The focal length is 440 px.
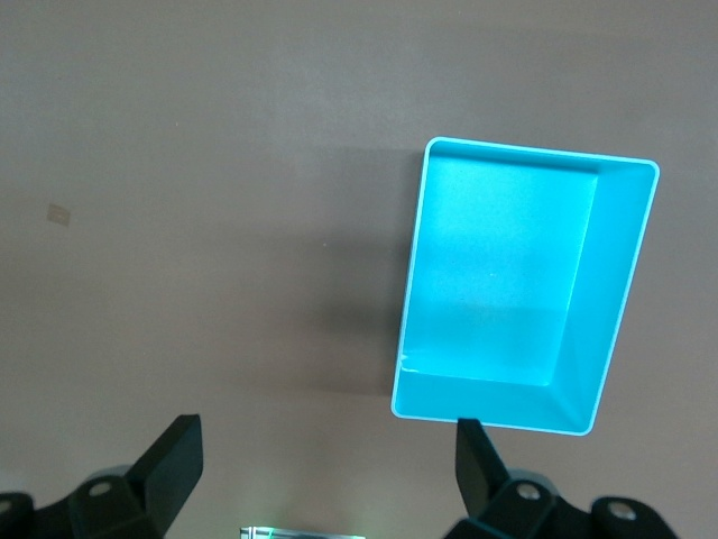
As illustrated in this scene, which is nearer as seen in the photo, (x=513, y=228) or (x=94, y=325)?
(x=513, y=228)

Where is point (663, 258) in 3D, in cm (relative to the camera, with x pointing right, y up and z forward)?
(39.5, 1.6, 56.3)

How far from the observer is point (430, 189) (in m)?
0.55

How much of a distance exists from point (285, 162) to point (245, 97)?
91 mm

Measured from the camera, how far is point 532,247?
560 mm

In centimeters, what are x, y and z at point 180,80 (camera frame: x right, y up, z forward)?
(-22.3, 23.4, 52.8)

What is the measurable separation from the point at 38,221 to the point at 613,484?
2.933 feet

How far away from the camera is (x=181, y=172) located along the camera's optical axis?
0.55 metres

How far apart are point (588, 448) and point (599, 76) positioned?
0.51m

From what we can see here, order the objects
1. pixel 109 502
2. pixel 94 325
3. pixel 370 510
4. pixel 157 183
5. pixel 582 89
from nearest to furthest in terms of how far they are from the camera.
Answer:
pixel 109 502 < pixel 582 89 < pixel 157 183 < pixel 94 325 < pixel 370 510

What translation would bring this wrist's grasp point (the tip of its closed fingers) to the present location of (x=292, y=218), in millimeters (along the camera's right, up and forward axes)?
(-79, 128, 398)

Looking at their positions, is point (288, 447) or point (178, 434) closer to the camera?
point (178, 434)

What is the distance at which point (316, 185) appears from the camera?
1.811ft

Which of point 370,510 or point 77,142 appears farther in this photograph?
point 370,510

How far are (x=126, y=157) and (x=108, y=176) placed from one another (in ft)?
0.12

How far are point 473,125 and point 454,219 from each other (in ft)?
0.38

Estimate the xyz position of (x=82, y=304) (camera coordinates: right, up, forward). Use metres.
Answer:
(-0.388, -0.047, 0.597)

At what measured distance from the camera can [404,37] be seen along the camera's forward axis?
20.13 inches

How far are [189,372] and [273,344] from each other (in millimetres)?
131

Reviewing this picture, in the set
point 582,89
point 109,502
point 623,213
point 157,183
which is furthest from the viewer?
point 157,183

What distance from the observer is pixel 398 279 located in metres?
0.58

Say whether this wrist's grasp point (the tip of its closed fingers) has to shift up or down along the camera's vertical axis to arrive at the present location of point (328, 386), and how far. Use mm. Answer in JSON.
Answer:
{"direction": "down", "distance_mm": 104}

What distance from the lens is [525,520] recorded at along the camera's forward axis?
0.312 feet

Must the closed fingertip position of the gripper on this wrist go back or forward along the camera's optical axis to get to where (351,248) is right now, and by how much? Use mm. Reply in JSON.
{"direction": "forward", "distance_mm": 405}

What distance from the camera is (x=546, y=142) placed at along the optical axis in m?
0.53

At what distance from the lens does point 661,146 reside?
0.53 metres

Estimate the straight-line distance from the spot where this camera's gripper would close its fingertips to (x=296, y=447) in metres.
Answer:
0.52
